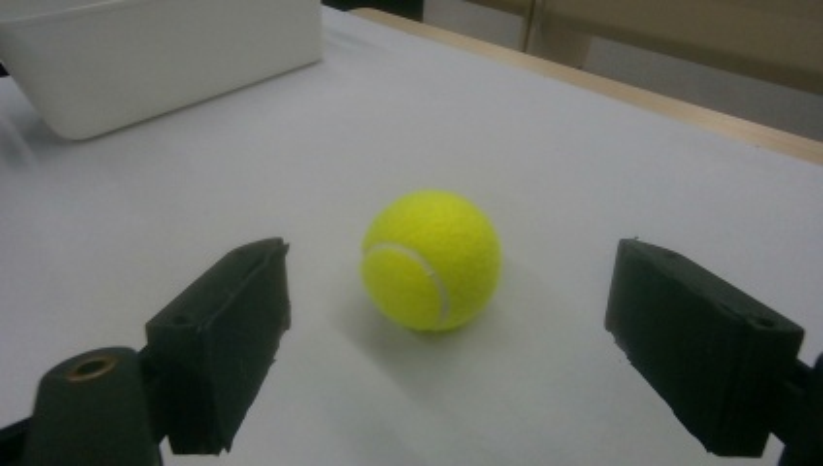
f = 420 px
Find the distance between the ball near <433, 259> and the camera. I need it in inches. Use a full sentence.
Relative to the camera, the ball near <433, 259> sits at a depth of 6.9 inches.
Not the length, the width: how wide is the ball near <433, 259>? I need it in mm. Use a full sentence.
The ball near <433, 259> measures 63 millimeters across.
